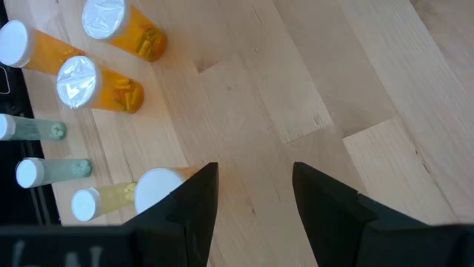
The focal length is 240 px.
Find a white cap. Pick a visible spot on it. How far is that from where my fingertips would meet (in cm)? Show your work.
Where the fingertips would meet: pixel (259, 175), depth: about 10.9 cm
White cap: pixel (17, 33), depth: about 22.8 cm
Forward = object depth - fingertip depth = 22.8 - 10.9 = 11.9 cm
Right of the fingertips: about -22.0 cm
Down from the fingertips: about -11.5 cm
Distance = sqrt(forward^2 + right^2 + down^2) = sqrt(11.9^2 + (-22.0)^2 + (-11.5)^2) = 27.5 cm
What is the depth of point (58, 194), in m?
0.29
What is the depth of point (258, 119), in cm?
22.2
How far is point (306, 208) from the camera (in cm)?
9.0
